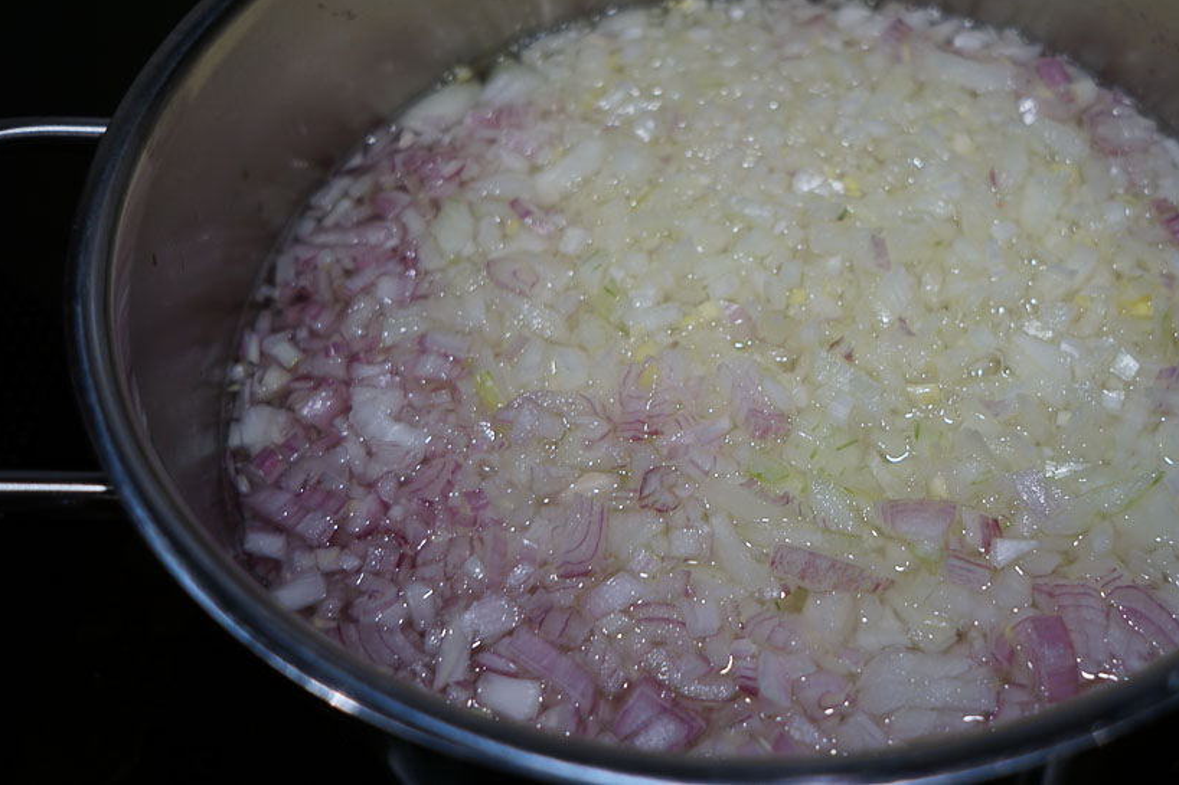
> Could you tell me how long the red onion piece at column 823, row 572 is in the real world? [m] A rough figure will do.
0.02 m
> From where this photo was taken, how far away is the red onion piece at column 823, row 572? [m] A rough figure will do.
0.29 m
